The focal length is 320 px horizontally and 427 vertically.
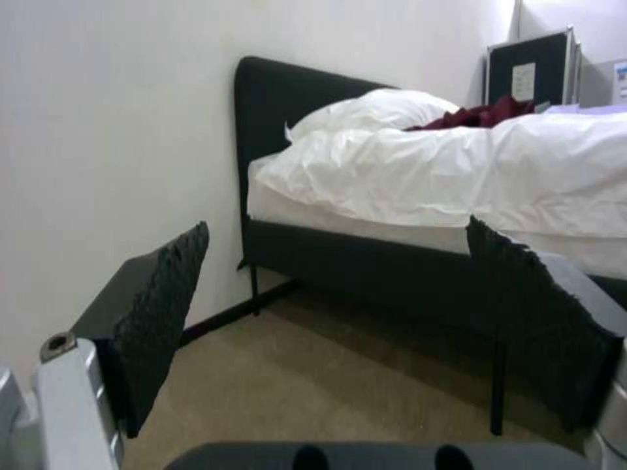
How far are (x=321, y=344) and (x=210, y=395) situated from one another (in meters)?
0.384

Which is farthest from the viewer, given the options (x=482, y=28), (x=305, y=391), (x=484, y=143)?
(x=482, y=28)

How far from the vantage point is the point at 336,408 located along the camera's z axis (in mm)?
839

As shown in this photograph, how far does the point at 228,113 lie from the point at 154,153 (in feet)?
1.015

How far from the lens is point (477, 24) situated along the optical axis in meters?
3.183

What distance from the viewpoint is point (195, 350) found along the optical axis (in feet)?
3.752

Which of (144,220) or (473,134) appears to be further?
(144,220)

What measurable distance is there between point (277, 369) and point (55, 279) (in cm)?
65.4

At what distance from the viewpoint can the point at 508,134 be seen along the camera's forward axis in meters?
0.667

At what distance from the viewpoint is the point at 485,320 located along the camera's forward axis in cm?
71.7

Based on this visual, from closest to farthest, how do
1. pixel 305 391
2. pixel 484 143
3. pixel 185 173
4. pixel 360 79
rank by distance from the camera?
pixel 484 143 < pixel 305 391 < pixel 185 173 < pixel 360 79

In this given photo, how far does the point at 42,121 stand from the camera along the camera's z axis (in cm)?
83.3

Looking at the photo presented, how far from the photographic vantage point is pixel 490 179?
0.672m

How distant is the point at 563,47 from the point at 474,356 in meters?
3.151

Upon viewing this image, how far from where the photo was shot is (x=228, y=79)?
1.217 meters

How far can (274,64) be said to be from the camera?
1327 mm

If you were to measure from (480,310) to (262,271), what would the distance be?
91.0 centimetres

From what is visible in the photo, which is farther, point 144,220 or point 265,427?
point 144,220

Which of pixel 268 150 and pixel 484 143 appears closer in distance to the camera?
pixel 484 143

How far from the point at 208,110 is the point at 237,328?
2.074 feet

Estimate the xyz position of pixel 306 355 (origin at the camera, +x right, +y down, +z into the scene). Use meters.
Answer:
(-0.025, 0.298, 1.065)

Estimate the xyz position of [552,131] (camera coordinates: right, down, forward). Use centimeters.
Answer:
(46.3, -15.3, 61.8)

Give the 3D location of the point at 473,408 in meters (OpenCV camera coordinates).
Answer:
(0.402, 0.326, 0.803)
